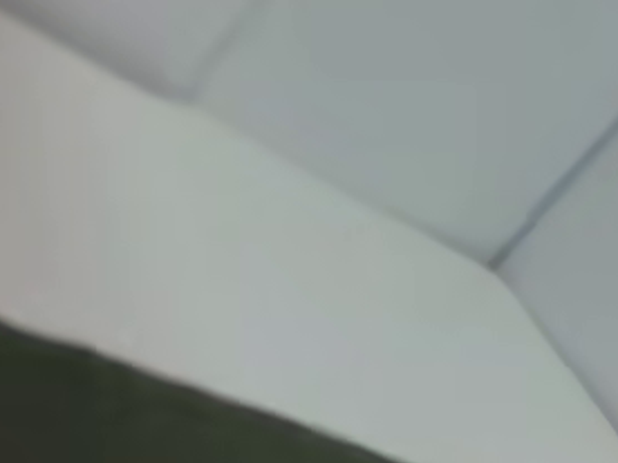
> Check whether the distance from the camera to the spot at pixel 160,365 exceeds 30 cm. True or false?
true
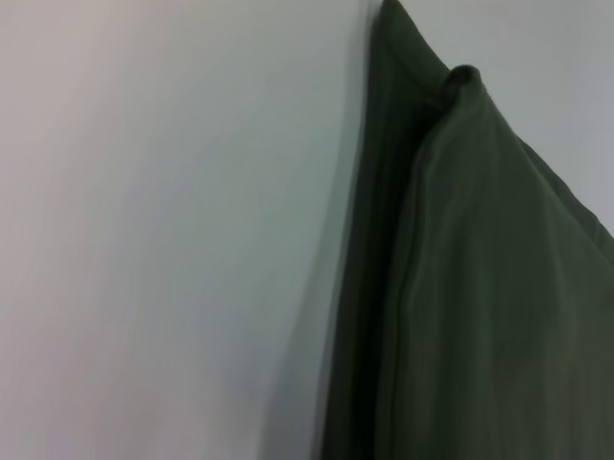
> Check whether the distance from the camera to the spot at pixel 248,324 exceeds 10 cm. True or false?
true
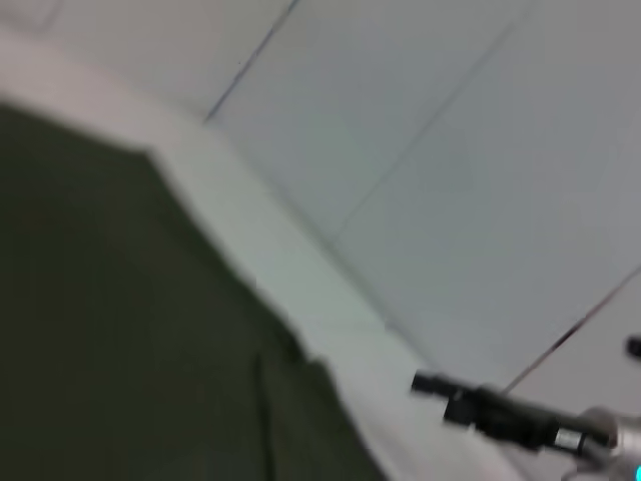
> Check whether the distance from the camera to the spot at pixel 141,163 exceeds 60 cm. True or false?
true
